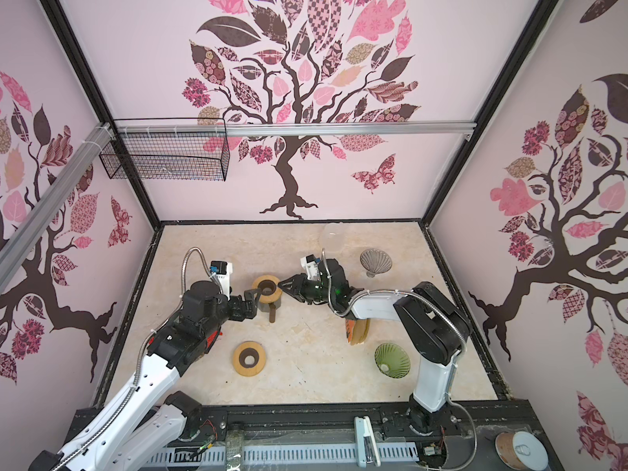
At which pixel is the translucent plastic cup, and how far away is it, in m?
(333, 236), 1.153 m
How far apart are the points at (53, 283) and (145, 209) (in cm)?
51.2
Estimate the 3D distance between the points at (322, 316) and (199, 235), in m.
0.61
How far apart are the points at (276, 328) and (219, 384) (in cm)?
23.5
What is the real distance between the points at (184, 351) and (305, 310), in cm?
52.2
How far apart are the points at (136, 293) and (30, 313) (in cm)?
42.6
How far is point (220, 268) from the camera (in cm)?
64.7
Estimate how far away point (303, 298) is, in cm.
84.2
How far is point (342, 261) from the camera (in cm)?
111.3
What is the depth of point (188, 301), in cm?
54.1
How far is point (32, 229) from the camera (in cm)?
61.1
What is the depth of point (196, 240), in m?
1.18
